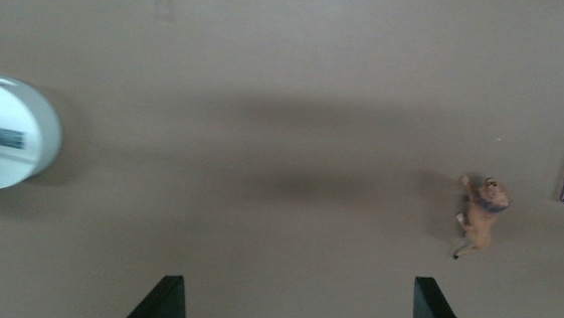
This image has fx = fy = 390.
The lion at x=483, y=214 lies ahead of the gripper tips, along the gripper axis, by 27.5 cm.
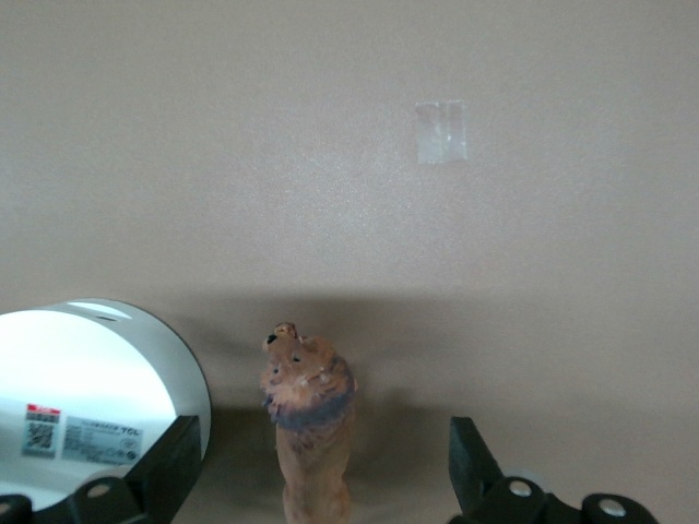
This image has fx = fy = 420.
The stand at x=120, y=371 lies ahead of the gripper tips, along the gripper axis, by 1.3 cm.
